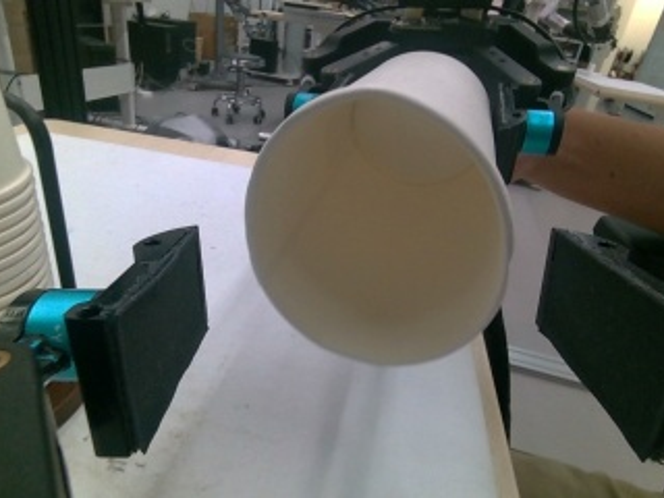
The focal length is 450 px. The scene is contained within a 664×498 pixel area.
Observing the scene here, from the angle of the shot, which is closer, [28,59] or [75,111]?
[75,111]

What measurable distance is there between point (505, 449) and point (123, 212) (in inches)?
13.44

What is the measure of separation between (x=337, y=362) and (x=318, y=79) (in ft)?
0.501

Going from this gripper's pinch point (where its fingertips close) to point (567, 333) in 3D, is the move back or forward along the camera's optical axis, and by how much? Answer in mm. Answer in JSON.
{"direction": "back", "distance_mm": 22}

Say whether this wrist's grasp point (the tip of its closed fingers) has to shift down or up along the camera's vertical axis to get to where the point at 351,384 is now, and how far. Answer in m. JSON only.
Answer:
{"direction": "down", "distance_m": 0.066}

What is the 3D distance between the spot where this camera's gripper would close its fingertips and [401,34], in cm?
14.0

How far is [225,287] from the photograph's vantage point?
1.018ft

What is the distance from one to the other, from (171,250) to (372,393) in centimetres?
17.9

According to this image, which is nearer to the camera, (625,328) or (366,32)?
(625,328)

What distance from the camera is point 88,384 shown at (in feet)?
0.228

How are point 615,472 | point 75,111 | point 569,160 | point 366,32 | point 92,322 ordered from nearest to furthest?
point 92,322
point 366,32
point 569,160
point 615,472
point 75,111

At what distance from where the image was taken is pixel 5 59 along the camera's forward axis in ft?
6.080

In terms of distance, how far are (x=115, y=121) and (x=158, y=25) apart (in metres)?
1.254

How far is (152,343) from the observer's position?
0.257 ft

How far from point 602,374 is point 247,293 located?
0.820 ft

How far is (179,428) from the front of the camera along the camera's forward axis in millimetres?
206

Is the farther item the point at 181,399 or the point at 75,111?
the point at 75,111

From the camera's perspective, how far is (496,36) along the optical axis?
19.9 centimetres

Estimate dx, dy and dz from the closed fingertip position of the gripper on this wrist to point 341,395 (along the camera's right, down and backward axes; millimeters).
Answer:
(-5, 70, -124)

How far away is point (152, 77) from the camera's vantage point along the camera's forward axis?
3.598 metres

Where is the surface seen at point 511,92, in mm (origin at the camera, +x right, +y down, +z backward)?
(65, -56, -161)

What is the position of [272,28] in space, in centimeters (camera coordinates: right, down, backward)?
(-56.8, -213.3, -433.1)

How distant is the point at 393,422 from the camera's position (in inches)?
8.92

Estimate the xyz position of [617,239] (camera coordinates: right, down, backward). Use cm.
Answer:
(23.3, -0.8, -36.5)

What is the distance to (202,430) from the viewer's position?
207mm

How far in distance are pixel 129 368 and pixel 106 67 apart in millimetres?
2698

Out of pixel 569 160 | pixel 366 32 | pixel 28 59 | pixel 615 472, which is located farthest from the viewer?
pixel 28 59
